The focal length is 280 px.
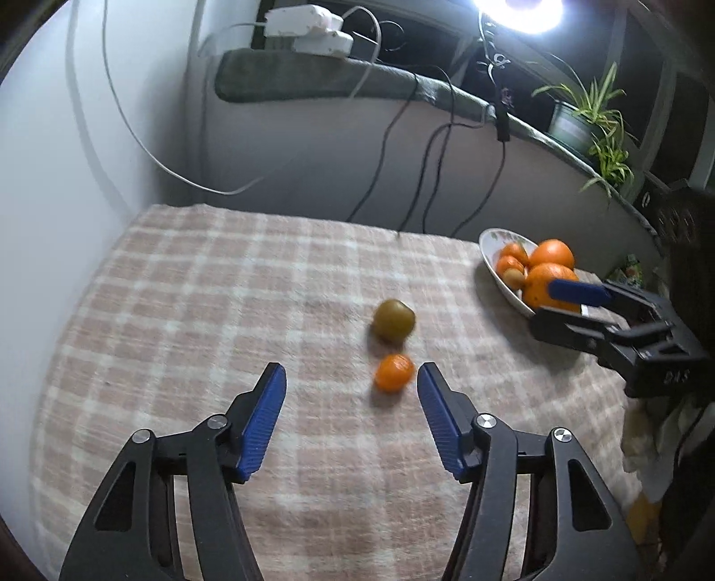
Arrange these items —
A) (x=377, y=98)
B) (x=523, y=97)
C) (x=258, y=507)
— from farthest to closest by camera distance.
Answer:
(x=523, y=97) → (x=377, y=98) → (x=258, y=507)

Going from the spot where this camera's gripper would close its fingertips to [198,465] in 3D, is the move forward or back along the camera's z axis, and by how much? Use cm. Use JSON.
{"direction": "back", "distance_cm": 7.7}

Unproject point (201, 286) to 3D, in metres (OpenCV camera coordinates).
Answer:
(-0.127, -0.009, 0.206)

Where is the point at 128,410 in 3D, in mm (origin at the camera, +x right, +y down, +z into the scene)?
(-145, 73, 122)

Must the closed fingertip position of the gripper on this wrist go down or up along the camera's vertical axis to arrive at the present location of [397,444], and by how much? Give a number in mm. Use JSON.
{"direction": "down", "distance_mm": 58}

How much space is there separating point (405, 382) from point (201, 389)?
0.134m

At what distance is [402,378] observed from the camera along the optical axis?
17.3cm

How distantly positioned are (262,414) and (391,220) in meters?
0.440

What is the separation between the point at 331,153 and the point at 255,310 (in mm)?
293

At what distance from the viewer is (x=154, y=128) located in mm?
229

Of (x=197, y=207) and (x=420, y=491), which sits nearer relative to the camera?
(x=420, y=491)

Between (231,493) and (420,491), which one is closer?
(231,493)

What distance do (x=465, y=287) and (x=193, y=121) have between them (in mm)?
451

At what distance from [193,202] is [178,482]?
444 mm

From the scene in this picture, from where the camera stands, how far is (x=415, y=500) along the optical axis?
0.421 ft

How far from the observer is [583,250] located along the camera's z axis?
54.7cm

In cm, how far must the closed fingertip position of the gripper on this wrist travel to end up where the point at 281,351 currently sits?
7.4

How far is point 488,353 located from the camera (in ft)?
0.734

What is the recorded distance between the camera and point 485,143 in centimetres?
37.0

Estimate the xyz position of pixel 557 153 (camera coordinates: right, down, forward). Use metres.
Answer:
(0.392, -0.275, 0.362)

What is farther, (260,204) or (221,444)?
(260,204)

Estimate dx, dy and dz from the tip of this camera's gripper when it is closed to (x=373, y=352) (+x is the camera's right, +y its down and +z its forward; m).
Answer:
(0.016, 0.006, 0.071)

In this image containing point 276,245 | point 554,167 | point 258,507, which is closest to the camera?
point 258,507

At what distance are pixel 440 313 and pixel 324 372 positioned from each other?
124 mm

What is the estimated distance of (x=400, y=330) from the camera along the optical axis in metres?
0.198

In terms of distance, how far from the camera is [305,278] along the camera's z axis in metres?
0.238

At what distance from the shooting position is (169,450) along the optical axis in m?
0.060
